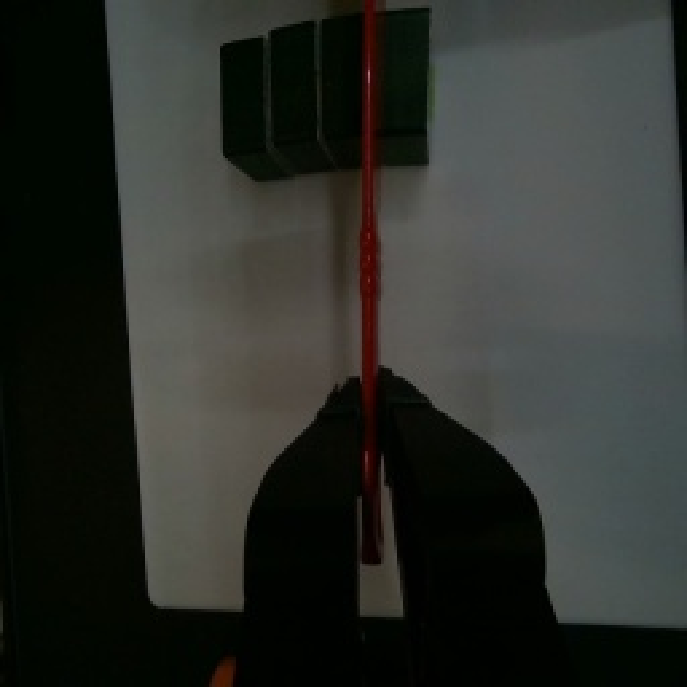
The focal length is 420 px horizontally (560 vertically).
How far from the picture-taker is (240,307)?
0.216 metres

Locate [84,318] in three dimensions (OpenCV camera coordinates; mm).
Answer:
(-148, -11, 235)

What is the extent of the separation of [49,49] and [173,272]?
0.409 feet

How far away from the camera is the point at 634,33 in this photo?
0.171 meters

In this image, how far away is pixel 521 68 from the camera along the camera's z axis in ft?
0.602

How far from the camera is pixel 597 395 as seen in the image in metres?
0.180

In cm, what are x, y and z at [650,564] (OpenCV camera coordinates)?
(12.9, 7.0, 17.5)

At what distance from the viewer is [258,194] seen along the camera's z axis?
0.212m

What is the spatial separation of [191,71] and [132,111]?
0.038 meters

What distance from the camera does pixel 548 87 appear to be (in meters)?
0.181

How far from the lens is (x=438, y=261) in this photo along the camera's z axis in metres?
0.194

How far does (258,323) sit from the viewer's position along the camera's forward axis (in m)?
0.213

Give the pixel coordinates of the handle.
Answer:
(368, 258)

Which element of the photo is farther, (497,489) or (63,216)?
(63,216)

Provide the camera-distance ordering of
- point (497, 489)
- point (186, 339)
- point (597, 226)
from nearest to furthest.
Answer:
point (497, 489) → point (597, 226) → point (186, 339)

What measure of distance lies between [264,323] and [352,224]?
58 mm

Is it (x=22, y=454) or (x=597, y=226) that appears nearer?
(x=597, y=226)

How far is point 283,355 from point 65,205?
0.473ft
